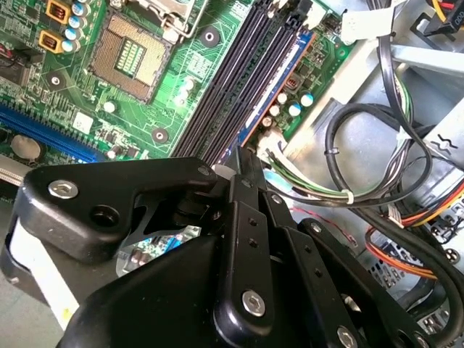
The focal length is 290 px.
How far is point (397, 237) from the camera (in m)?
0.181
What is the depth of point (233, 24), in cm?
17.3
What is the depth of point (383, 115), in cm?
20.2
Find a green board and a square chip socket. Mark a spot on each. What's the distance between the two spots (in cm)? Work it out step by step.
Green board: pixel (55, 105), depth ≈ 19.7 cm
Square chip socket: pixel (129, 56), depth ≈ 18.1 cm
Gap in the image plane ≈ 6.3 cm
Depth gap = 19.7 - 18.1 = 1.6 cm
Total distance = √(gap in the image plane² + depth gap²) = √(6.3² + 1.6²) = 6.5 cm
